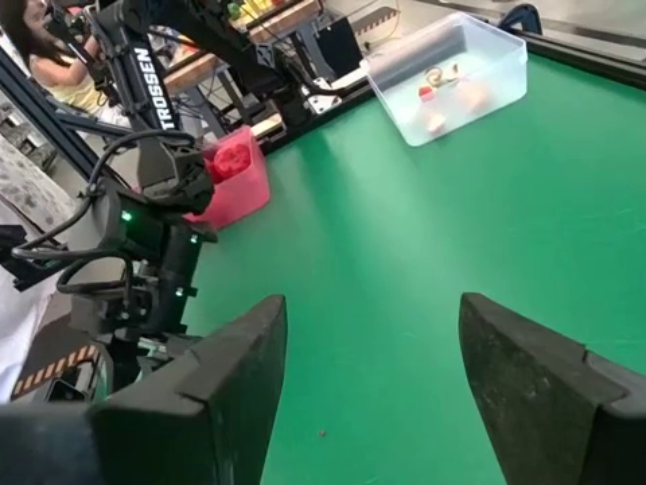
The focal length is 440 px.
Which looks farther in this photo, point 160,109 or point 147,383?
point 160,109

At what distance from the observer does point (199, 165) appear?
47.6cm

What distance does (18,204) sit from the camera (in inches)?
124.46

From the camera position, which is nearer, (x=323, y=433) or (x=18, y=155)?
(x=323, y=433)

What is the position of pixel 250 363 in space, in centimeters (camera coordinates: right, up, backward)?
(-1.2, -2.0, -7.5)

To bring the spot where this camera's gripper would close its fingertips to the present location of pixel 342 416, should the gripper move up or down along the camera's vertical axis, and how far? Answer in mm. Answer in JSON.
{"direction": "down", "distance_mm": 123}

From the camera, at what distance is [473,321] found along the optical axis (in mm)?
97

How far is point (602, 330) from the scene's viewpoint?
310 mm

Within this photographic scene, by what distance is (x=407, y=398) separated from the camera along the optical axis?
13.45 inches

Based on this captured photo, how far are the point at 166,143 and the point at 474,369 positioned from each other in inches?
17.03

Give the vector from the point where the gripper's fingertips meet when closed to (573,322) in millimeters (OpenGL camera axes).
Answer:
(175, -42, -215)

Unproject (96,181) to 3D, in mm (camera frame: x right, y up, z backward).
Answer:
(-207, 56, -407)

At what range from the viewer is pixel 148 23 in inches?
19.07

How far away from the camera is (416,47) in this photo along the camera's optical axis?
77.8cm

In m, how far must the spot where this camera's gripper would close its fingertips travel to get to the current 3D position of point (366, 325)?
0.313

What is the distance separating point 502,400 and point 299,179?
2.060 feet

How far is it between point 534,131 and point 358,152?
0.832ft

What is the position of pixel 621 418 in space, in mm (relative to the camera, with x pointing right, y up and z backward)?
(38, -22, -55)

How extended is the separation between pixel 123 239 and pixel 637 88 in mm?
571

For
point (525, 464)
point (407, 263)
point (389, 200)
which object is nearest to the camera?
point (525, 464)

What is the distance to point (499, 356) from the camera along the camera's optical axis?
3.31 inches

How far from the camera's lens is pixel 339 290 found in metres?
0.467

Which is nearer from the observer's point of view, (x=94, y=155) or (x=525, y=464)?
(x=525, y=464)

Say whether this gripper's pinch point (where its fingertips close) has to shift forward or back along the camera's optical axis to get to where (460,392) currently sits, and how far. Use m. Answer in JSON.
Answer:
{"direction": "forward", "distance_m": 0.215}

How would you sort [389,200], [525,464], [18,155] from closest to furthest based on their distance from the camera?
1. [525,464]
2. [389,200]
3. [18,155]

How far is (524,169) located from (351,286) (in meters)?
0.228

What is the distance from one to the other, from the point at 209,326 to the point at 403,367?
25.5cm
